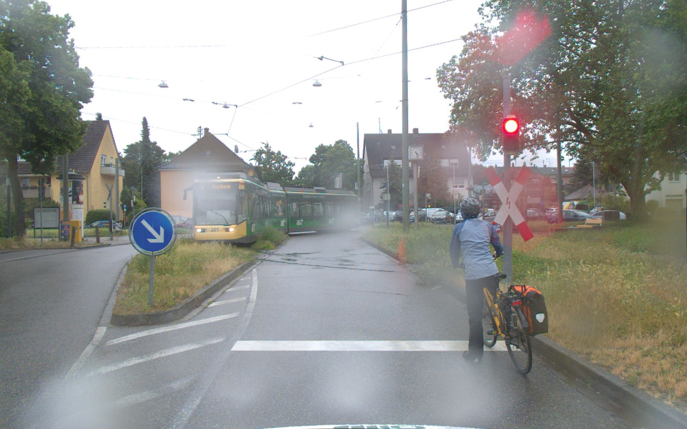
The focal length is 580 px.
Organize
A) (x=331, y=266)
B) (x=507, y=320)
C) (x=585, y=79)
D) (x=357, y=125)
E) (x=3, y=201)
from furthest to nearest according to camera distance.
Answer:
(x=357, y=125) > (x=3, y=201) > (x=585, y=79) > (x=331, y=266) > (x=507, y=320)

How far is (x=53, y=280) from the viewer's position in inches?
319

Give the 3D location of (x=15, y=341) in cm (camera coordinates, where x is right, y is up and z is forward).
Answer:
(-434, -163, 754)

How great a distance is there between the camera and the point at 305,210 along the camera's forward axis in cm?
4165

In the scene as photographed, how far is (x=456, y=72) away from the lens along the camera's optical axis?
382 inches

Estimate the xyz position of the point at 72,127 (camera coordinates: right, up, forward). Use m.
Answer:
(-13.55, 3.88, 28.27)

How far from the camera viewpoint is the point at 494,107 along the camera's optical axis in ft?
116

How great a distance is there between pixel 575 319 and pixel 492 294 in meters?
1.36

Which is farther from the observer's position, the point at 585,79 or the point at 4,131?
the point at 585,79

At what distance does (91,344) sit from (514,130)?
33.2 metres

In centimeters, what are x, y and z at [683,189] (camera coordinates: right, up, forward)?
(4304, 260, 7427)

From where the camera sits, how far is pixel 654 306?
6692mm

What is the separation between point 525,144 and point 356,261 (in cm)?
2563

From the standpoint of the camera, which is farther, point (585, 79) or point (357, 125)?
point (357, 125)

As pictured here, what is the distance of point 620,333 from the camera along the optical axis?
646 centimetres

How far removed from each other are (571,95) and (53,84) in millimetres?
28136

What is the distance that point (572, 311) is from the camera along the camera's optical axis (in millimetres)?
7198

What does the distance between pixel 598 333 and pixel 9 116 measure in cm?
2657

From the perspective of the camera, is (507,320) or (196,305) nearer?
(507,320)

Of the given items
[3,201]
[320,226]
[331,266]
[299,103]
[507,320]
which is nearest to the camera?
[507,320]

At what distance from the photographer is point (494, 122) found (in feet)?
110

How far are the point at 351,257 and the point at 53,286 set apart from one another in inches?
474

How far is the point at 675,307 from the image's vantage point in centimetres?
652
